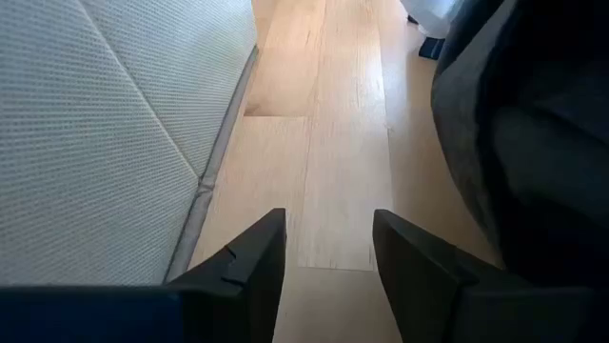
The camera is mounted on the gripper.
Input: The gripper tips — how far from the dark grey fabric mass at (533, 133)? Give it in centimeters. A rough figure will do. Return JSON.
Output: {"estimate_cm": 6}
